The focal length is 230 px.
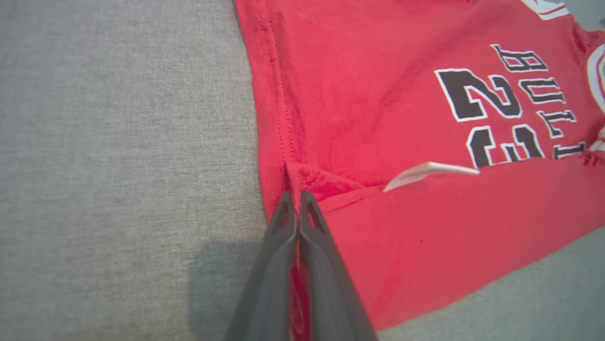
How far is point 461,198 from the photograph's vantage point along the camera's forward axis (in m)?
0.14

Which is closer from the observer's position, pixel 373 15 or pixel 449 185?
pixel 449 185

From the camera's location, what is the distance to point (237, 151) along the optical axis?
11.9cm

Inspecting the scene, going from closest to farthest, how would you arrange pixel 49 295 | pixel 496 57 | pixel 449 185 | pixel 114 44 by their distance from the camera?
pixel 49 295 → pixel 114 44 → pixel 449 185 → pixel 496 57

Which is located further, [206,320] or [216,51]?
[216,51]

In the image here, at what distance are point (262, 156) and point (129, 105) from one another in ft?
0.23

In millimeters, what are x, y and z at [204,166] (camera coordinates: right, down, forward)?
(-47, -7, 112)

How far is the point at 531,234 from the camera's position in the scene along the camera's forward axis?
15.6 centimetres

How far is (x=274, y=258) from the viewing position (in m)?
0.07

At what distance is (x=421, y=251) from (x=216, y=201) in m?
0.12

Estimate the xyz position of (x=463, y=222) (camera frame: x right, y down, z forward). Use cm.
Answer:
(10.0, 2.5, 14.2)

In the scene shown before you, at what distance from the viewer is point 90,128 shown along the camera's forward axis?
0.10 metres

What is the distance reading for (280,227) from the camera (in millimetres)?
85

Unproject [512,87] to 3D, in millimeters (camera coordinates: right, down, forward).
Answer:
(179, -81, 190)

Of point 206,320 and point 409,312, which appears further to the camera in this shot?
point 409,312

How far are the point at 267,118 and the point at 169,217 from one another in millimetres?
69

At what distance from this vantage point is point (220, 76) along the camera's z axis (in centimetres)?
12.8

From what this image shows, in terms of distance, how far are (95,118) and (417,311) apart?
0.19m

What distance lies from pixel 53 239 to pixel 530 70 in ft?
1.17

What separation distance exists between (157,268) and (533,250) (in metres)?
0.23

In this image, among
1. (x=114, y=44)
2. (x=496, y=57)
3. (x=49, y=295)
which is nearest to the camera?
(x=49, y=295)

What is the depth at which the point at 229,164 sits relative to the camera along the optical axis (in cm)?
11.6

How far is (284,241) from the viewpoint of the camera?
0.08m
